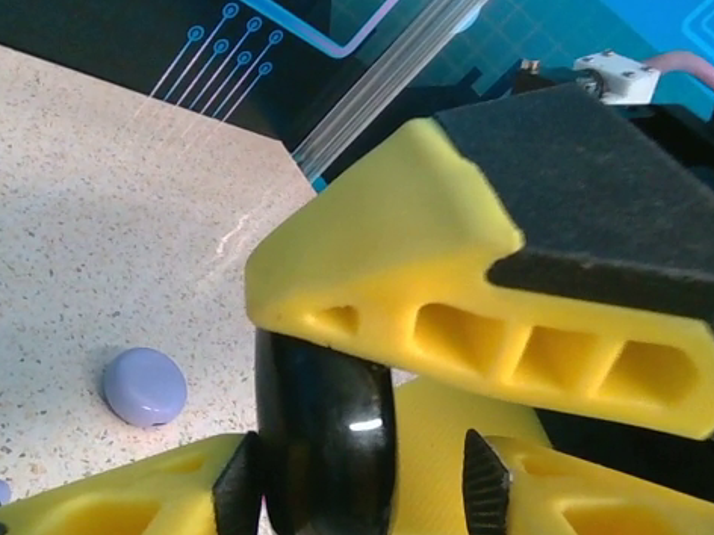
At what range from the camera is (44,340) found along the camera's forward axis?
1.083 feet

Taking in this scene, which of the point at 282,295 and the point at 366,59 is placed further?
the point at 366,59

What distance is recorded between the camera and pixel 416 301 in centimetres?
7.1

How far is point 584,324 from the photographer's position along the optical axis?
2.70 inches

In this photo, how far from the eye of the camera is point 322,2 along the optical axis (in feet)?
2.15

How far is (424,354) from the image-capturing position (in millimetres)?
77

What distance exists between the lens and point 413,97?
0.80 m

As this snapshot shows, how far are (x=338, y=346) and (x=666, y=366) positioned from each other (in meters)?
0.04

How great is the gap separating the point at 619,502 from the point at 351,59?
75.2 cm

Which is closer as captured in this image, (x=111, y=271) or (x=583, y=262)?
(x=583, y=262)

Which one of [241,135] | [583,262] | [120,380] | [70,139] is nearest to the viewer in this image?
[583,262]

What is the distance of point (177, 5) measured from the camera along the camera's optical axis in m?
0.56

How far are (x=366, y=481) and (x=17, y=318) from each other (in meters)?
0.31

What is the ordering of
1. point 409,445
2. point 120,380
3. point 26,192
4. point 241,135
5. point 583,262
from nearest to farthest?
point 583,262 → point 409,445 → point 120,380 → point 26,192 → point 241,135

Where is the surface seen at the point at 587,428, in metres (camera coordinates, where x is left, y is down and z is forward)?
(-0.051, 0.035, 0.130)

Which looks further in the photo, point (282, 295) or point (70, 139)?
point (70, 139)

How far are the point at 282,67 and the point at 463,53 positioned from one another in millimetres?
239

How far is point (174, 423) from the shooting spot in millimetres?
359

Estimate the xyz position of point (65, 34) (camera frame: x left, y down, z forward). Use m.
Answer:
(0.262, -0.210, 0.518)

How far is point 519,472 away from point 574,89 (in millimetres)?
60

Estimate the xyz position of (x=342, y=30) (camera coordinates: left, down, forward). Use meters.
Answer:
(0.018, -0.290, 0.710)

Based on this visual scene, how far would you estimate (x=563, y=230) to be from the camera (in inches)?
2.63

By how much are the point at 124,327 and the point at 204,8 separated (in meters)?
0.36
